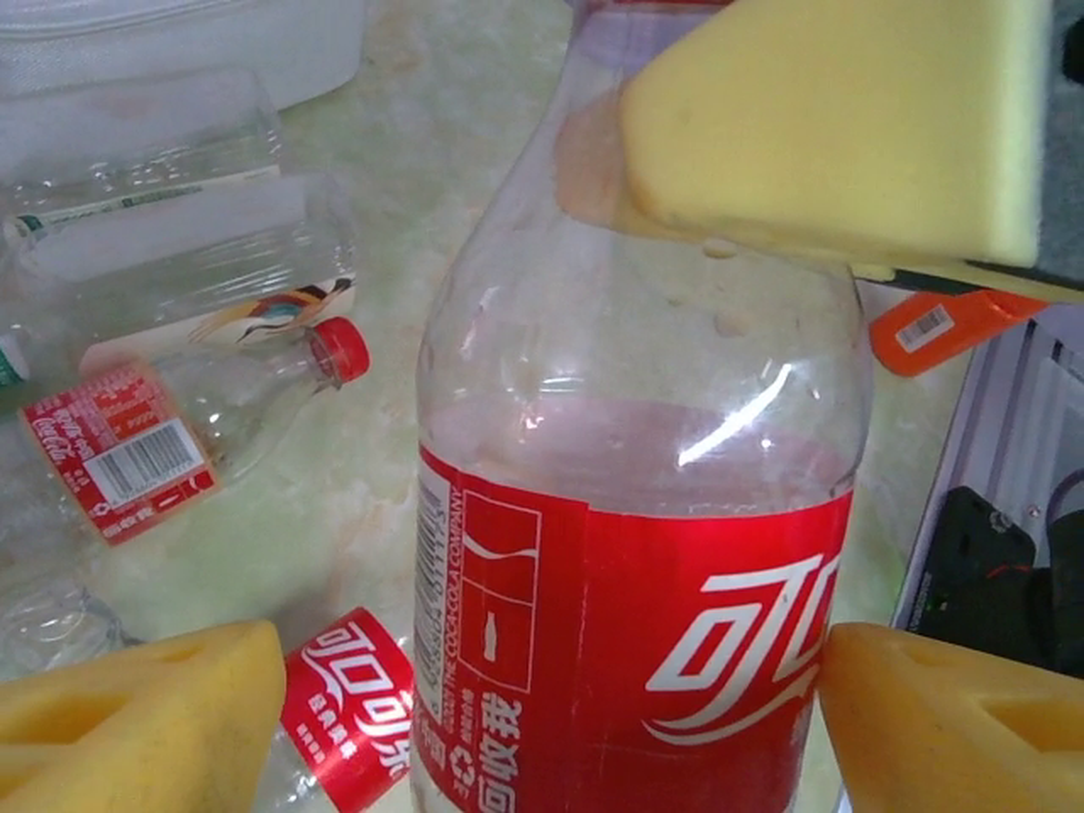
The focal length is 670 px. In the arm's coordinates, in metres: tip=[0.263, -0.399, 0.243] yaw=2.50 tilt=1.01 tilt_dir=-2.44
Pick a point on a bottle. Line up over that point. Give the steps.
Bottle: pixel (644, 425)
Where the gripper would land: (549, 613)
Error right in the picture ≈ -0.002 m
Error up in the picture ≈ 0.015 m
Picture right, in the arm's axes = (cos(yaw), sin(yaw)) = (cos(2.50), sin(2.50)) = (-0.801, 0.598)
Picture up, in the arm's axes = (-sin(yaw), cos(yaw)) = (-0.598, -0.801)
Move = error right × picture right + error up × picture up = -0.002 × (-0.801, 0.598) + 0.015 × (-0.598, -0.801) = (-0.007, -0.013) m
Goal = tip + move = (0.263, -0.399) + (-0.007, -0.013) = (0.256, -0.412) m
Distance to move = √((-0.007)² + (-0.013)²) = 0.015 m
Lined up before moving (within 0.02 m)? 0.015 < 0.02, so yes
